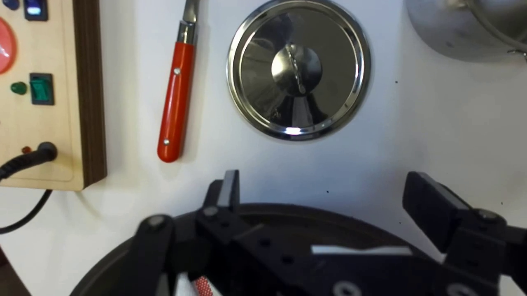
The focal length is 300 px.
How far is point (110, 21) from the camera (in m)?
0.223
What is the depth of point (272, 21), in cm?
20.7
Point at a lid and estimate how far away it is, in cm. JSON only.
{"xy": [299, 65], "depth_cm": 21.1}
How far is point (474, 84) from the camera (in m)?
0.205
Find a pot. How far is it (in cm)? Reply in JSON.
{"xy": [472, 30], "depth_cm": 15.0}
